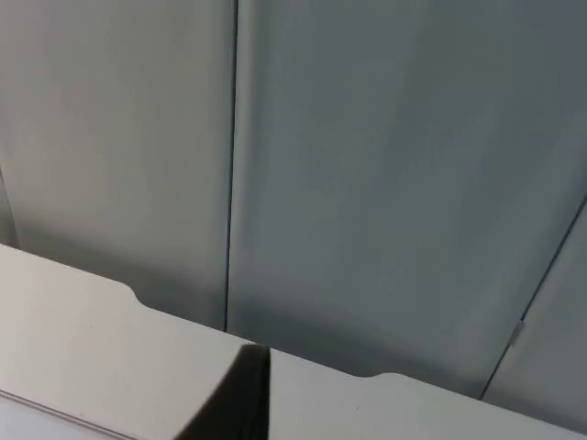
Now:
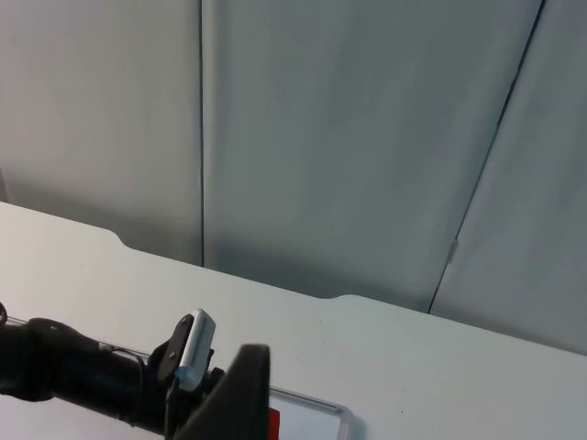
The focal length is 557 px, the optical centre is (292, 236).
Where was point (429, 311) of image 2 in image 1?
[482, 396]
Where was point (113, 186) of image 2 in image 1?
[130, 235]
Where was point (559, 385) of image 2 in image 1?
out of view
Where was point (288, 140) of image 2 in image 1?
[328, 199]
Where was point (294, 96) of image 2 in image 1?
[338, 152]
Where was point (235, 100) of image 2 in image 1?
[269, 152]
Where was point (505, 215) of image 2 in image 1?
[585, 300]
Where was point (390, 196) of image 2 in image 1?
[445, 268]
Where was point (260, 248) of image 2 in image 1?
[290, 312]
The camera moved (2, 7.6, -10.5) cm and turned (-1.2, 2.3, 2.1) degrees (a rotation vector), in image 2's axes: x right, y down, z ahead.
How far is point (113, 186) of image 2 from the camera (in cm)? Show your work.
Match in image 1: (130, 235)
Lens distortion: small
With the camera's turn undone = (130, 235) rotated by (1.2, -2.3, -2.1) degrees = (105, 230)
Parallax in y = 230 - 186 = 44 px
Pixels from centre = 230 - 236 = -6 px
Depth = (focal length * move down - pixels from centre * move ahead) / parallax = (557 * 7.6 - (-6) * (-10.5)) / 44 = (4233.2 - 63) / 44 = 4170.2 / 44 = 94.8 cm
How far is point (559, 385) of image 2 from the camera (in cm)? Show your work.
Match in image 1: out of view, so can't triangulate
Estimated depth: about 80.4 cm
